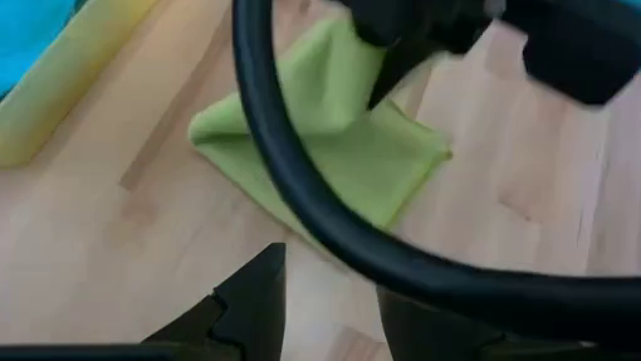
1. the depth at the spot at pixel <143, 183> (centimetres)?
It's roughly 27 cm from the lens.
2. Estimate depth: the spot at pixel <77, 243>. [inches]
I'd estimate 10 in.
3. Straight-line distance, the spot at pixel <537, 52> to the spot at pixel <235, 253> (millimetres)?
Approximately 203 mm.
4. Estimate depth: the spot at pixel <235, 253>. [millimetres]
270 mm or so.
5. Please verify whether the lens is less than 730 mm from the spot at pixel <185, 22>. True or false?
True.
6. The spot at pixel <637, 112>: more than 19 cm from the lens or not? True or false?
True.
